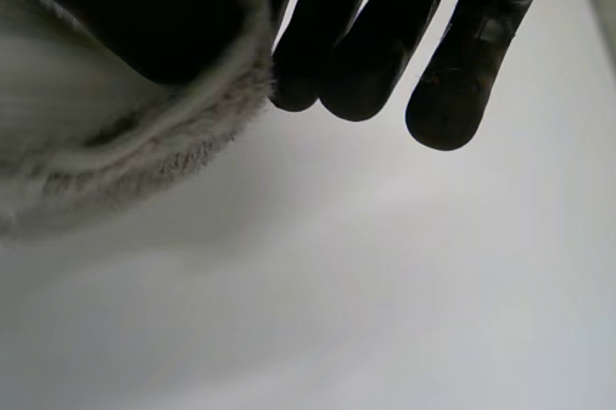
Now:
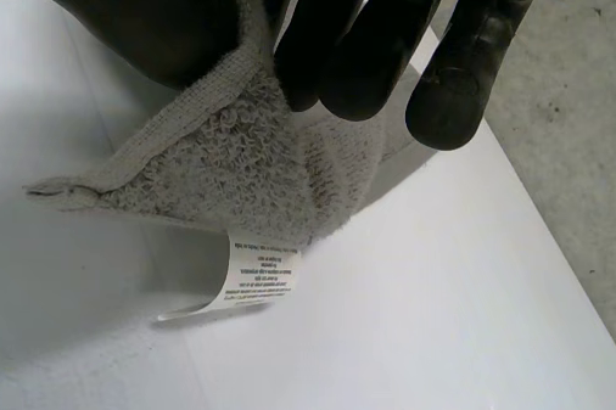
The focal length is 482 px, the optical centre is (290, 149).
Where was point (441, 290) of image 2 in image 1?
[510, 244]
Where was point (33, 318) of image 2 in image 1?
[222, 184]
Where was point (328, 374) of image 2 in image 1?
[393, 271]
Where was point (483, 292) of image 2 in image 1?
[555, 258]
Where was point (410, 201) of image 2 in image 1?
[504, 167]
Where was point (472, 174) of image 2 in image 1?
[586, 156]
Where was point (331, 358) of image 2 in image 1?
[398, 262]
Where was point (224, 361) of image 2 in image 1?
[324, 240]
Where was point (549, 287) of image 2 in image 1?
out of view
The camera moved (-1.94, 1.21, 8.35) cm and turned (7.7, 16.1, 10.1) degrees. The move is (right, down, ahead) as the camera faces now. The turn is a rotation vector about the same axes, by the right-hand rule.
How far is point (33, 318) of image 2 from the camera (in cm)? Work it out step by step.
Match in image 1: (222, 184)
Lens distortion: small
With the camera's turn undone = (222, 184) rotated by (-7.7, -16.1, -10.1) degrees = (86, 282)
Shift in x = 86 - 33 = 53 px
Pixels from centre = 86 - 290 = -204 px
Depth = (focal length · move right - pixels from centre · move ahead) / shift = (482 · (-1.94) - (-204) · 8.35) / 53 = (-935.08 - (-1703.4)) / 53 = 768.32 / 53 = 14.5 cm
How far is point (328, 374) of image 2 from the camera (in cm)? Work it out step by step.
Match in image 1: (393, 271)
Lens distortion: small
With the camera's turn undone = (393, 271) rotated by (-7.7, -16.1, -10.1) degrees = (284, 330)
Shift in x = 284 - 328 = -44 px
Pixels from centre = 284 - 290 = -6 px
Depth = (focal length · move right - pixels from centre · move ahead) / shift = (482 · (-1.94) - (-6) · 8.35) / (-44) = (-935.08 - (-50.1)) / (-44) = -884.98 / (-44) = 20.1 cm
